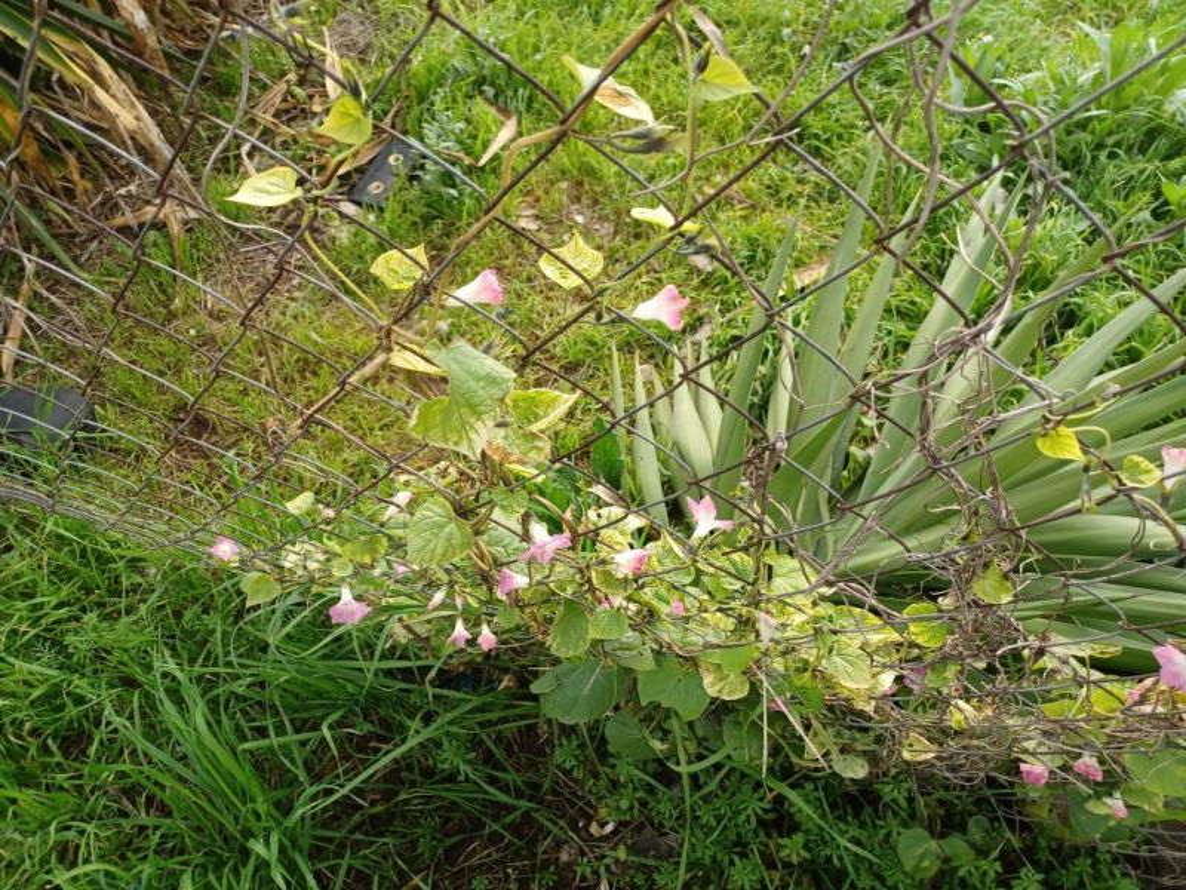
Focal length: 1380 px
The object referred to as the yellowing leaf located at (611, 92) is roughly 0.07 metres long.
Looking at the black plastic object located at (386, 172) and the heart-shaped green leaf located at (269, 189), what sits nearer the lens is the heart-shaped green leaf.
